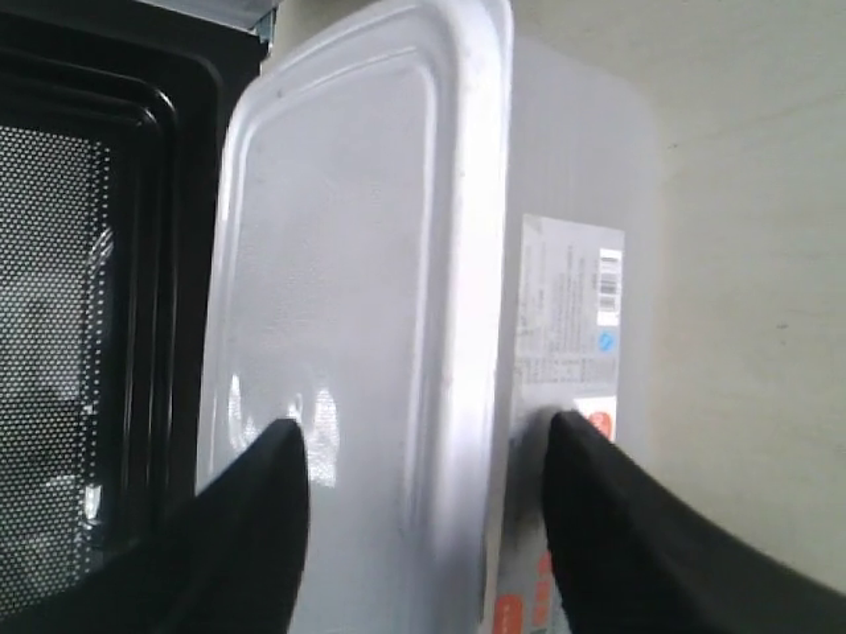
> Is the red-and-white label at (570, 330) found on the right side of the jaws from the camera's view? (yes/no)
Yes.
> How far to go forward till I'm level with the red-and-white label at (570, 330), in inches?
Roughly 0.8 inches.
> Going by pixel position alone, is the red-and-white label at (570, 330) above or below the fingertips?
Above.
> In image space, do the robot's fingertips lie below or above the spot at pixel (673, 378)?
Below.
